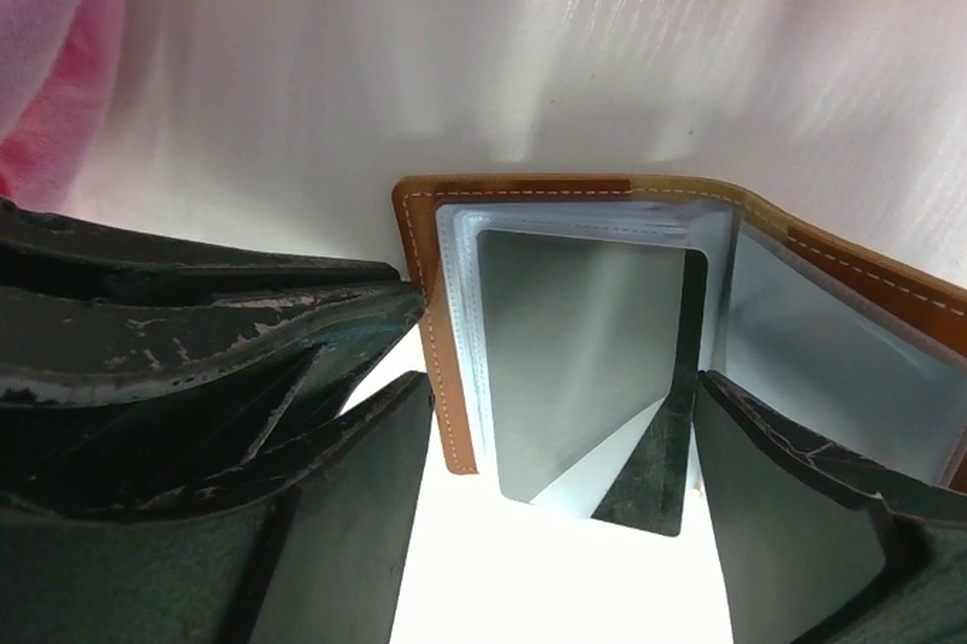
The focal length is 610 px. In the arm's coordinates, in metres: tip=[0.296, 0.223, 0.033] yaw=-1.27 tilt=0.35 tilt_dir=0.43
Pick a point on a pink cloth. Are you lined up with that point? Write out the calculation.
Pink cloth: at (44, 13)
Going straight down, the gripper lands at: (561, 352)
Offset right in the picture ≈ -0.080 m
Offset up in the picture ≈ 0.083 m
Picture right, in the arm's axes = (cos(yaw), sin(yaw)) = (cos(-1.27), sin(-1.27)) = (0.296, -0.955)
Picture up, in the arm's axes = (-sin(yaw), cos(yaw)) = (0.955, 0.296)
Move = offset right × picture right + offset up × picture up = -0.080 × (0.296, -0.955) + 0.083 × (0.955, 0.296) = (0.056, 0.101) m
Goal = tip + move = (0.296, 0.223) + (0.056, 0.101) = (0.352, 0.324) m
Length of the move = √(0.056² + 0.101²) = 0.115 m
Lined up (within 0.02 m)? 0.115 ≥ 0.02, so no
